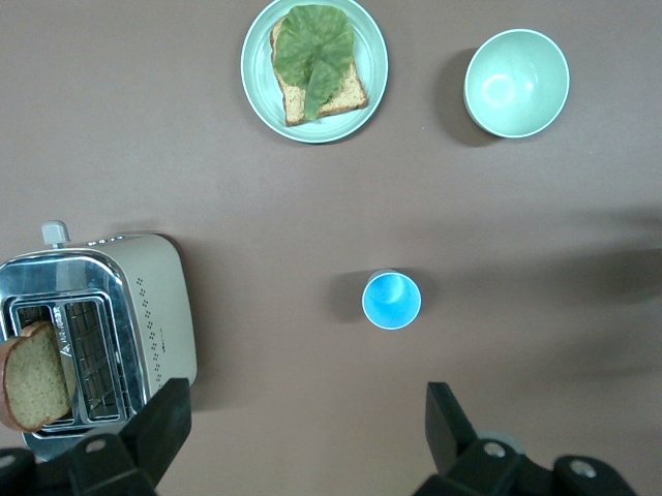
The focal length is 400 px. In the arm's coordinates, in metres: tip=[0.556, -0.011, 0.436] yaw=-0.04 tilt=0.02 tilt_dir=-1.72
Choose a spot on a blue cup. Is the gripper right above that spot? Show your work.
Blue cup: pixel (391, 297)
Spot straight below the gripper: (328, 261)
Offset right in the picture ≈ 0.093 m
Offset up in the picture ≈ -0.055 m
Picture right, in the arm's axes = (cos(yaw), sin(yaw)) = (cos(-0.04), sin(-0.04)) = (0.999, -0.040)
Picture up, in the arm's axes = (-sin(yaw), cos(yaw)) = (0.040, 0.999)
Move = offset right × picture right + offset up × picture up = 0.093 × (0.999, -0.040) + (-0.055) × (0.040, 0.999) = (0.091, -0.059) m
Goal = tip + move = (0.556, -0.011) + (0.091, -0.059) = (0.647, -0.070) m
Length of the move = √(0.091² + (-0.059)²) = 0.108 m
Lined up (within 0.02 m)? 0.108 ≥ 0.02, so no
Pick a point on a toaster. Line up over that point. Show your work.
Toaster: pixel (111, 293)
Spot straight below the gripper: (328, 261)
Offset right in the picture ≈ -0.232 m
Offset up in the picture ≈ -0.008 m
Picture right, in the arm's axes = (cos(yaw), sin(yaw)) = (cos(-0.04), sin(-0.04)) = (0.999, -0.040)
Picture up, in the arm's axes = (-sin(yaw), cos(yaw)) = (0.040, 0.999)
Move = offset right × picture right + offset up × picture up = -0.232 × (0.999, -0.040) + (-0.008) × (0.040, 0.999) = (-0.232, 0.001) m
Goal = tip + move = (0.556, -0.011) + (-0.232, 0.001) = (0.324, -0.010) m
Length of the move = √((-0.232)² + 0.001²) = 0.232 m
Lined up before moving (within 0.02 m)? 0.232 ≥ 0.02, so no
